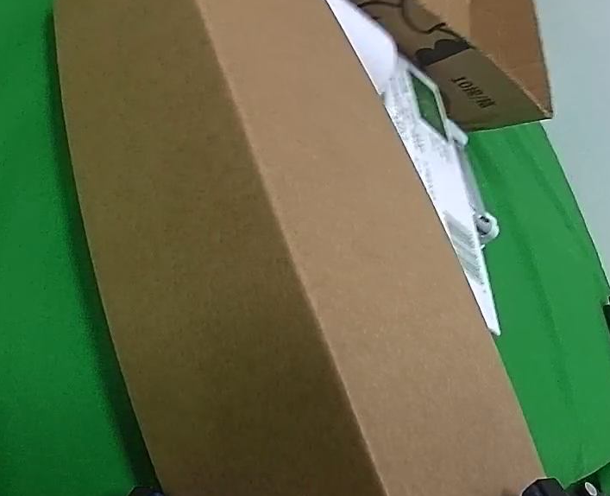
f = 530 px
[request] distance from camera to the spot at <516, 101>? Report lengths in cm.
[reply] It's roughly 32.7 cm from the lens.
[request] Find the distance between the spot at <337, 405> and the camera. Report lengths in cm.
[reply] 9.1 cm or so.
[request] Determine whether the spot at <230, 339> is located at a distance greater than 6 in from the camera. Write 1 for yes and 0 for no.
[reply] 0
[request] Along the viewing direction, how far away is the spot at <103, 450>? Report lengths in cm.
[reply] I'd say 11.3 cm.
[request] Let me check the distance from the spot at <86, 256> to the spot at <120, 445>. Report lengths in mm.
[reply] roughly 50 mm
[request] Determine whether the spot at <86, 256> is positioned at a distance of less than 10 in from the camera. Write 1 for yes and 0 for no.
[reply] 1
